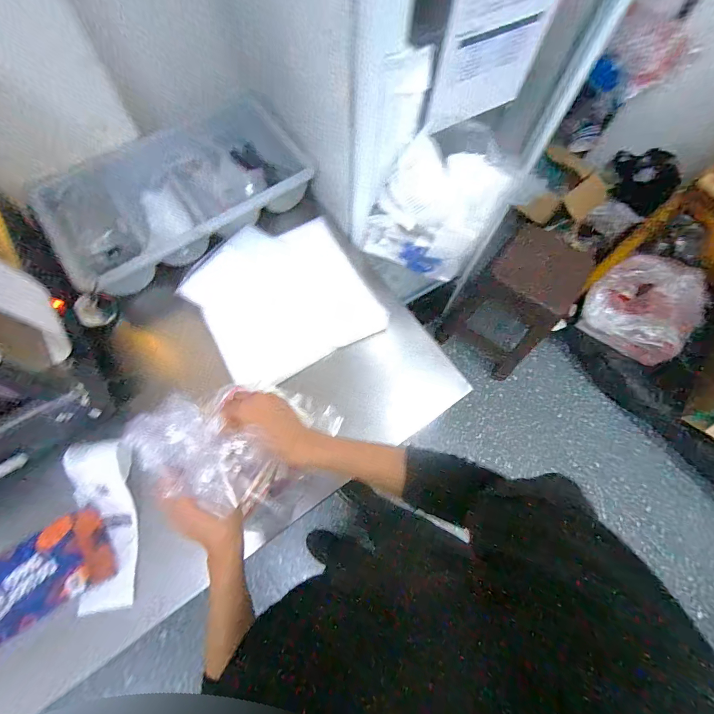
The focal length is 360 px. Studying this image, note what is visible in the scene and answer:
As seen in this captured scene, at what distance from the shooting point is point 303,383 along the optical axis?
2.219 ft

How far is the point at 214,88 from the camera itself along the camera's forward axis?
0.81 meters

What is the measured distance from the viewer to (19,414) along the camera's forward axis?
466mm

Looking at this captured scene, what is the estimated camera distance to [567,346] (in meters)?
1.49

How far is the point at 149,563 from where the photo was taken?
0.55 meters

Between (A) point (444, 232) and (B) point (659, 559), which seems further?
(B) point (659, 559)

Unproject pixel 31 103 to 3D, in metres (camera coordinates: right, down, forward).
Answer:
(-0.534, -0.417, 0.583)

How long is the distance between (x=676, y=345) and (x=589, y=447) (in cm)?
50.3

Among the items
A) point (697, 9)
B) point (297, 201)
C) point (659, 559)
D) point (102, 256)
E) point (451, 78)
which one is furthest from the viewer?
point (659, 559)

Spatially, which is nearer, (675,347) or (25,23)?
(25,23)

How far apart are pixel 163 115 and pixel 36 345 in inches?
23.08

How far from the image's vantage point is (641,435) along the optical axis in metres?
1.43

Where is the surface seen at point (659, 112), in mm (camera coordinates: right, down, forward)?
(1204, -973, 1413)

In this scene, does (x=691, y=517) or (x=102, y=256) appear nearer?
(x=102, y=256)

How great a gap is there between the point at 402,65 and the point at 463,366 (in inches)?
48.88

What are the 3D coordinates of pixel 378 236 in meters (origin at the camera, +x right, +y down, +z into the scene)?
(0.038, -0.218, 0.643)

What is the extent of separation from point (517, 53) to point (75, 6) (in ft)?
2.36

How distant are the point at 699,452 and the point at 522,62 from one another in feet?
4.97

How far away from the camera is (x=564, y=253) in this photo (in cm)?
166.1

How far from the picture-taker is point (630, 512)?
1437 mm

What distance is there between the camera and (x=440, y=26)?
446 mm

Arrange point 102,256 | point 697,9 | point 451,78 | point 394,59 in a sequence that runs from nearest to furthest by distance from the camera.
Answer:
point 394,59 → point 451,78 → point 102,256 → point 697,9

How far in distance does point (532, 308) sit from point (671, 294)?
0.48 meters
